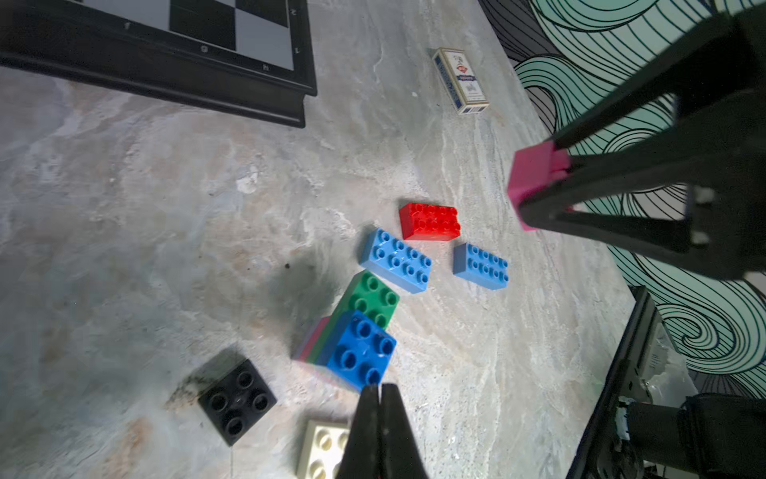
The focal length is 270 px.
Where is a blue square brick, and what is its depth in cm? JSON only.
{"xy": [360, 350], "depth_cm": 14.0}
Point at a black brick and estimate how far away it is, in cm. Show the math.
Position in the image: (236, 398)
Opposite edges: (220, 379), (255, 423)
Size in pixels = √((255 − 220)² + (423 − 379)²) = 56 px
Actual size ≈ 3.2 cm
Distance = focal length × actual size / size in pixels = 270 × 3.2 / 56 = 15.4 cm
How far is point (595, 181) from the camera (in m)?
0.106
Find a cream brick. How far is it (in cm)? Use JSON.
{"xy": [321, 450], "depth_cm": 17.0}
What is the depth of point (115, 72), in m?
0.183
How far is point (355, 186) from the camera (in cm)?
26.4
